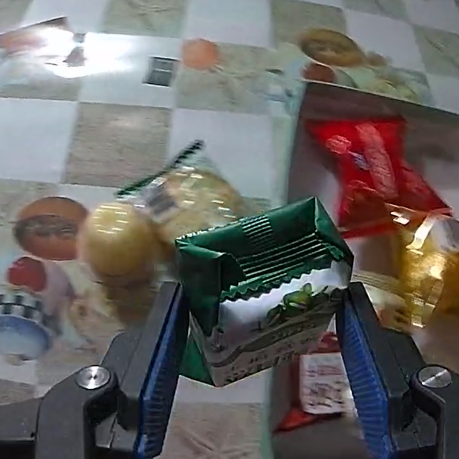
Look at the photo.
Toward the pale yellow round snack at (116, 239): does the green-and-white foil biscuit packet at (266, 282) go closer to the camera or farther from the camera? Farther.
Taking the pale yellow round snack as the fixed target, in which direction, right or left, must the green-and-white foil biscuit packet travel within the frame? Left.
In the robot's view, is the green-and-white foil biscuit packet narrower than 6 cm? Yes.
